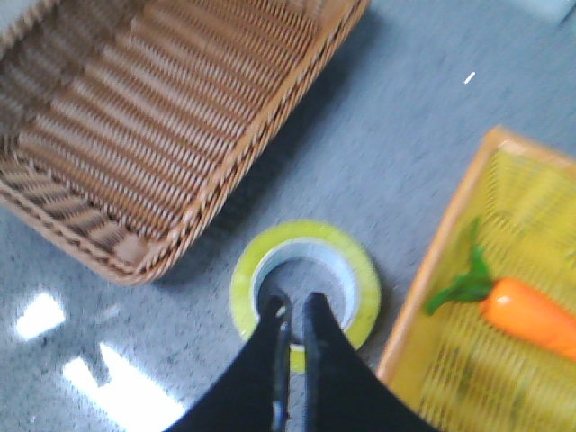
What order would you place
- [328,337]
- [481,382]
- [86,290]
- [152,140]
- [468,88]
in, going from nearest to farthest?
[328,337]
[481,382]
[86,290]
[152,140]
[468,88]

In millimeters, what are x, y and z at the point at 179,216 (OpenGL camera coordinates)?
(-95, -8, -374)

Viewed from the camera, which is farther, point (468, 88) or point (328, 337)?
point (468, 88)

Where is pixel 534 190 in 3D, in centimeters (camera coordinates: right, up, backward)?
(19.6, 1.3, -35.9)

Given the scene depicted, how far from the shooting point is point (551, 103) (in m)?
0.434

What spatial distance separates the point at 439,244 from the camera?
0.316 metres

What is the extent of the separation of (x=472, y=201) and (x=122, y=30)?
1.192ft

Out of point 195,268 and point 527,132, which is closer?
point 195,268

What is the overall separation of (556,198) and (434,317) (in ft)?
0.452

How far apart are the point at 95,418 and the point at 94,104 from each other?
0.268 meters

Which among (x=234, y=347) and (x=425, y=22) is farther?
(x=425, y=22)

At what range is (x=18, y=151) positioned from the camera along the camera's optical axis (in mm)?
393

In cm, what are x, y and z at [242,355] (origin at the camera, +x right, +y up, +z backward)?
(-0.9, -2.8, -8.4)

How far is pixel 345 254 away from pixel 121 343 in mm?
190

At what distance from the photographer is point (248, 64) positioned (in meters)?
0.429

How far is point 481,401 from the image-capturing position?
333 millimetres

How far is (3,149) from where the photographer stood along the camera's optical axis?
1.267 ft

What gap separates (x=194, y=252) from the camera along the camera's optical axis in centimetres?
37.8

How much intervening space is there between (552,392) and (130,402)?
0.318 metres

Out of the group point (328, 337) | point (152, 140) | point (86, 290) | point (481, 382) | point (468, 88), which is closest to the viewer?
point (328, 337)

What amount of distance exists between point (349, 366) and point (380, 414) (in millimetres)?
15

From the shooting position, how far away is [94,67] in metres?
0.425

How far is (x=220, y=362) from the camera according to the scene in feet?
1.142
